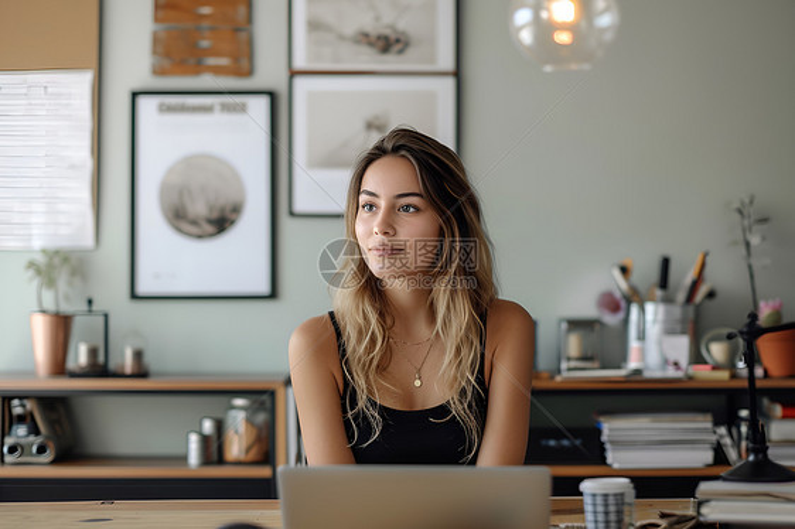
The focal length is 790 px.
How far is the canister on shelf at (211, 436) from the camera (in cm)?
260.0
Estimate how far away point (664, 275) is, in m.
2.670
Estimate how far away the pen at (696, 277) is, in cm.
267.0
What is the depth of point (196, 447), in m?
2.553
